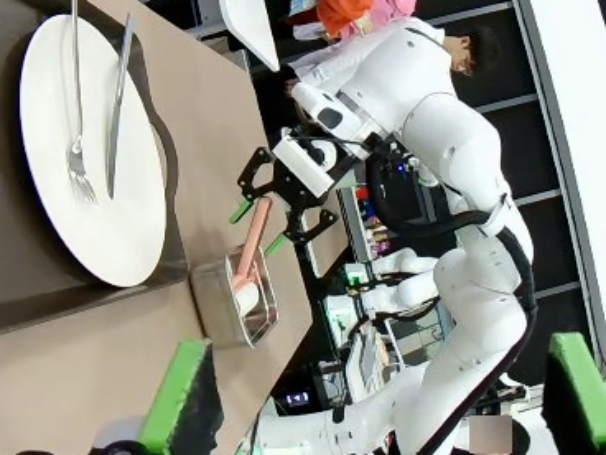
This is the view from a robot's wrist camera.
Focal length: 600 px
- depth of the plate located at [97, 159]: 0.5 metres
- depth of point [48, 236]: 0.5 metres
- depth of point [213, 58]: 1.1 metres
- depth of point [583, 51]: 4.2 metres
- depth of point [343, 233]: 3.1 metres
